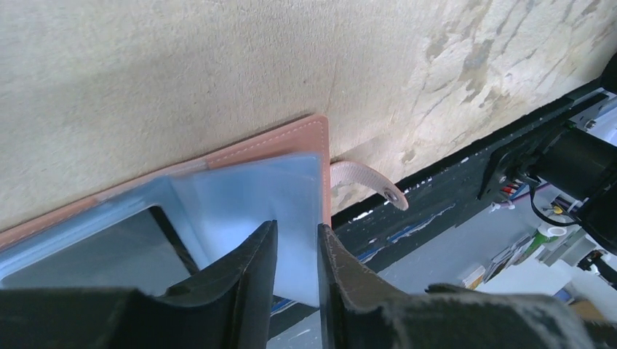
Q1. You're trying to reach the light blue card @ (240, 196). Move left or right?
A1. left

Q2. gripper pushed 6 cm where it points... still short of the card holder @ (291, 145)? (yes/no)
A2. no

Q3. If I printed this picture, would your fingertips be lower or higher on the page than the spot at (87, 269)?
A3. higher

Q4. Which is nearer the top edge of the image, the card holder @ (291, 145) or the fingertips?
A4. the card holder @ (291, 145)

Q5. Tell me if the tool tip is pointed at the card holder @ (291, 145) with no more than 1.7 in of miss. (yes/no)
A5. yes

